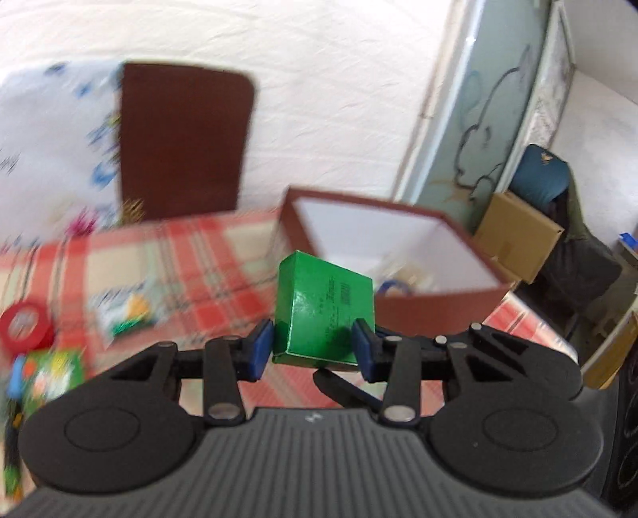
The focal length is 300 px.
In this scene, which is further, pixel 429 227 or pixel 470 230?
pixel 470 230

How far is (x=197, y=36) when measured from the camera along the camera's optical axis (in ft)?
1.008

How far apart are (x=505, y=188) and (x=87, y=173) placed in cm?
169.2

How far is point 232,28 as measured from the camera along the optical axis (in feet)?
1.074

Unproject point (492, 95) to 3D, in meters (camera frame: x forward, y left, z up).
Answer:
(0.810, -0.656, 0.579)

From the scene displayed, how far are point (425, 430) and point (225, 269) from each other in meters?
0.334

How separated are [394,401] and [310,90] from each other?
0.526 metres

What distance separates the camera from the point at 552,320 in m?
1.430

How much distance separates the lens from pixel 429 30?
523 mm

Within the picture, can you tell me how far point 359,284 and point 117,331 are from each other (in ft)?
0.722

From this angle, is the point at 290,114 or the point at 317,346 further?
the point at 290,114

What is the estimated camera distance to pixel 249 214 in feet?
1.586

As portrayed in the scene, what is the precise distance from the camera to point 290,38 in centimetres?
38.6

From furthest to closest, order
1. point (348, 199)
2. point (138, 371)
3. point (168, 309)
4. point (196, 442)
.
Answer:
point (348, 199) > point (168, 309) > point (138, 371) > point (196, 442)

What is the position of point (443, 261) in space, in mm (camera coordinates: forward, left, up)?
(456, -219, -8)

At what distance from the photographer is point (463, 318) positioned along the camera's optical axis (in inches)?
13.01

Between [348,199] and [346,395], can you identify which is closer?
[346,395]

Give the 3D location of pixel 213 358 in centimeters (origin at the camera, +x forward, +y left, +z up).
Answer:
(8.4, 2.9, -3.1)

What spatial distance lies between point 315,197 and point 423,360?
30.2 cm

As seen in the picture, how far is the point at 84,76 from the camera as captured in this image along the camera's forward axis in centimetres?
23.2

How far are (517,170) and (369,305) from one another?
5.308 feet

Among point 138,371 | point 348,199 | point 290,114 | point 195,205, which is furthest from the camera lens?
point 290,114

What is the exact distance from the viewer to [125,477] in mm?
35
